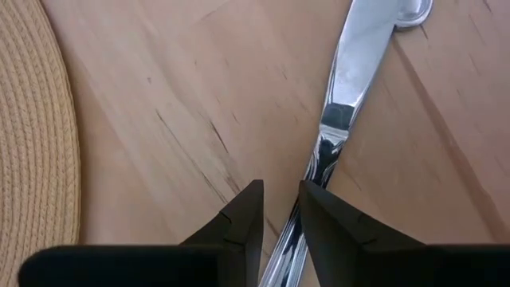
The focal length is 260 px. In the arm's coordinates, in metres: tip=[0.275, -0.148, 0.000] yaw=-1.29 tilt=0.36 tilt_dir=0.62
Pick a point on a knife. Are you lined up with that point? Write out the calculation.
Knife: at (351, 88)
Where the gripper would land: (281, 185)
Offset right in the image ≈ 0.030 m
Offset up in the image ≈ 0.042 m
Image right, in the arm's axes = (cos(yaw), sin(yaw)) = (cos(-1.29), sin(-1.29)) = (0.277, -0.961)
Image up, in the arm's axes = (-sin(yaw), cos(yaw)) = (0.961, 0.277)
Move = offset right × image right + offset up × image up = 0.030 × (0.277, -0.961) + 0.042 × (0.961, 0.277) = (0.049, -0.017) m
Target = tip + move = (0.275, -0.148) + (0.049, -0.017) = (0.324, -0.165) m
Distance to move = √(0.049² + (-0.017)²) = 0.052 m
Lined up (within 0.02 m)? 0.052 ≥ 0.02, so no
